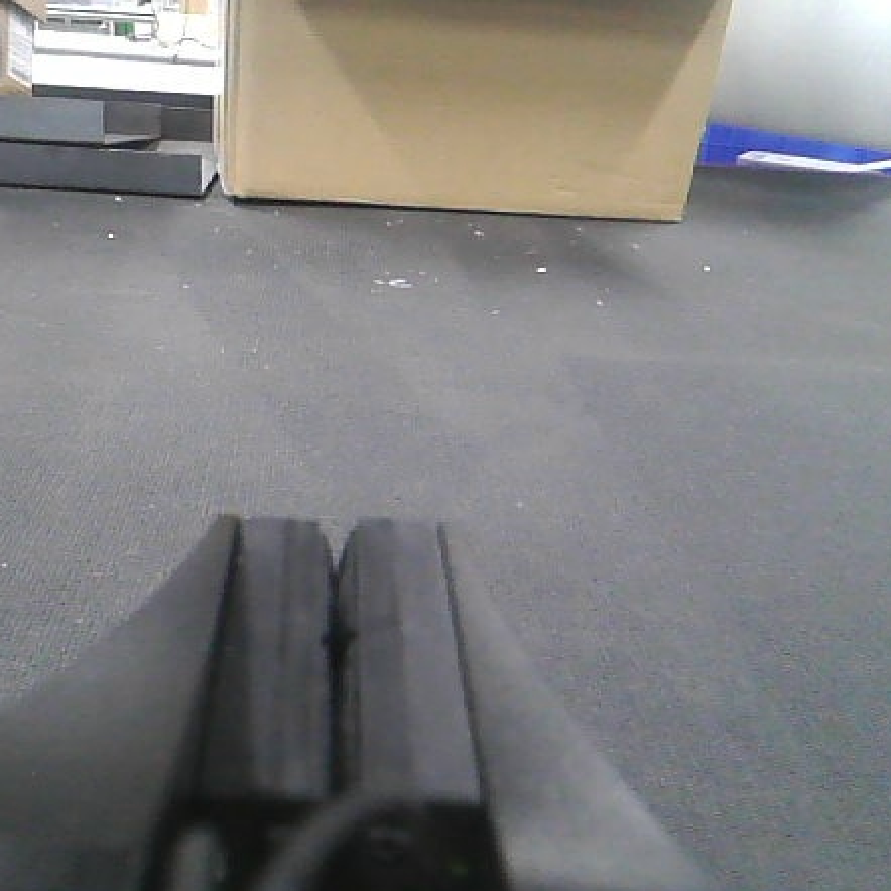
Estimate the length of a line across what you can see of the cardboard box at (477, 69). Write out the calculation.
True size ~ 44.9 cm
Opposite edges: (226, 56), (713, 82)
Size in the image = sqrt((713 - 226)**2 + (82 - 56)**2) = 488 px
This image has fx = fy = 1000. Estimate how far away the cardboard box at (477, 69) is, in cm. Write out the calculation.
Distance = focal length * true size / size in the image = 1000 * 44.9 / 488 = 92.0 cm
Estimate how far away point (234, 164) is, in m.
0.901
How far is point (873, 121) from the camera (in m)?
1.092
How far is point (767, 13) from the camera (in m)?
1.068
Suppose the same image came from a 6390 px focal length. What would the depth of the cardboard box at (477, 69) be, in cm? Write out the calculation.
Distance = focal length * true size / size in the image = 6390 * 44.9 / 488 = 587.9 cm
